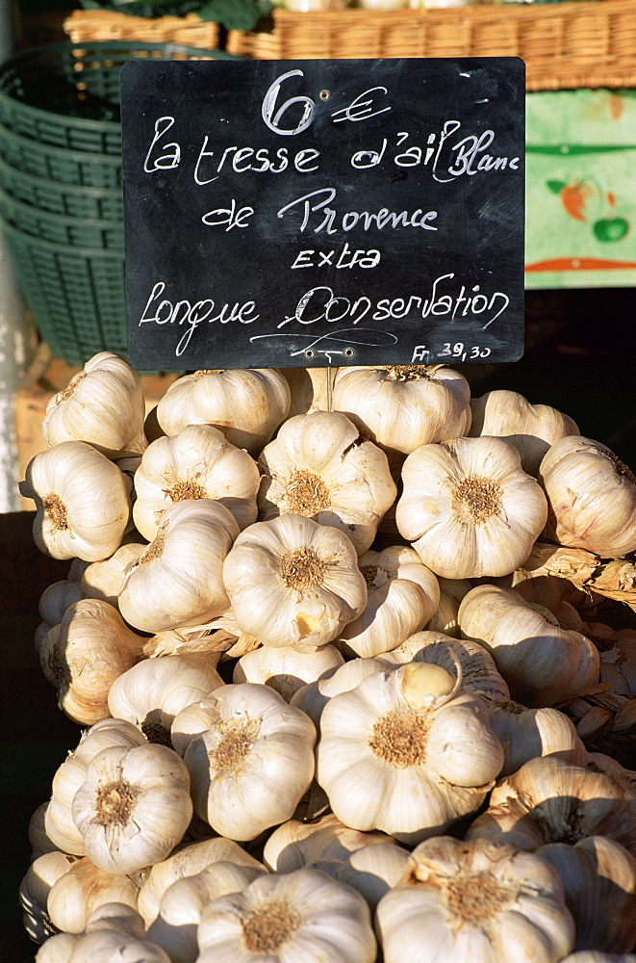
Question: Ignore everything else; how wide is the black chalkboard at pixel column 323, row 213? Tell me briefly.
Answer: My estimate is 17.1 centimeters.

Question: What width must the gripper clear to close on the garlic bulb at pixel column 407, row 753? Tell me briefly.
Answer: It measures about 6.3 centimeters.

Question: Where along the depth axis is the garlic bulb at pixel column 407, row 753, counting from the camera? Tell me briefly.
Answer: 44.4 centimeters or so.

